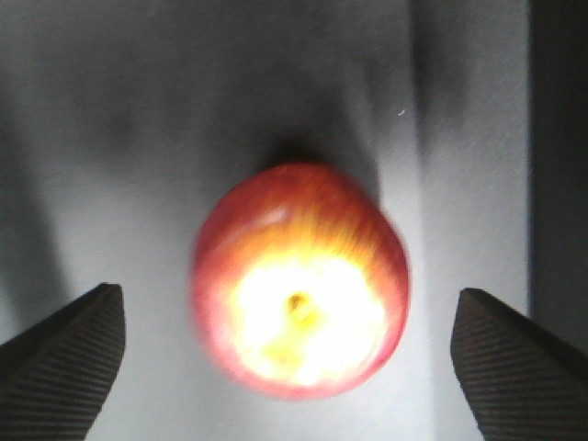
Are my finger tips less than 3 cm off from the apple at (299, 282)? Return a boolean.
True

